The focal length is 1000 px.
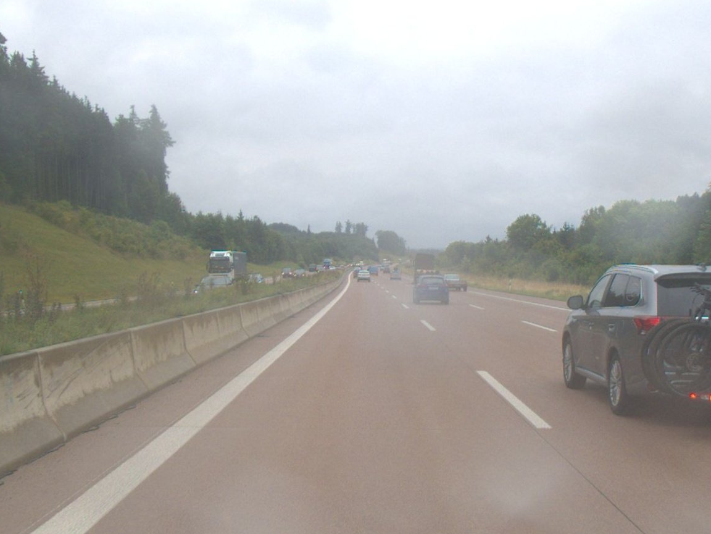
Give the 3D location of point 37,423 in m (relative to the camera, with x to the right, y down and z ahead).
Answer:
(-2.71, 1.27, 8.60)

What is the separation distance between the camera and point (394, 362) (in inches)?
692

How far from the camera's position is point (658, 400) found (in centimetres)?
981

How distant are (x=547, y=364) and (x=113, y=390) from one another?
8510 millimetres

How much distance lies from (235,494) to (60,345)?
3.87 metres

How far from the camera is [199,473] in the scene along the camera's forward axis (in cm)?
775

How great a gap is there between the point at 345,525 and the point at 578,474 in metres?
2.32

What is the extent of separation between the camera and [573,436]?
9.62m

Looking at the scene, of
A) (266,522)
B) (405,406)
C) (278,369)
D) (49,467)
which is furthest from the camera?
(278,369)

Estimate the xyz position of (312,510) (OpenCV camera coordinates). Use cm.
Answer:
(-28, 152, 656)

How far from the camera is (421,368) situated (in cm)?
1640

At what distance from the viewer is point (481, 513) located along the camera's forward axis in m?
6.41

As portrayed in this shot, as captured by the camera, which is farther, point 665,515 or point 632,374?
point 632,374

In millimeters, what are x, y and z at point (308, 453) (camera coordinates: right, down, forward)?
(-406, 1536, 8647)

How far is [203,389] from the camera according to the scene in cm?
1327

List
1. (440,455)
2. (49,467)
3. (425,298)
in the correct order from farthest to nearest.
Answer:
(425,298) > (440,455) > (49,467)

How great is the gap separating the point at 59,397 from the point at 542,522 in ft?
16.7

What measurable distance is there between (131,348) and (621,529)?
25.5 feet

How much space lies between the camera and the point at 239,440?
30.5ft

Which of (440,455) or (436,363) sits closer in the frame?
(440,455)

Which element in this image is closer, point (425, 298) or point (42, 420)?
point (42, 420)

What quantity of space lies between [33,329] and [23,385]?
2.85 meters

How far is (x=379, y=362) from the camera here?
17.4m
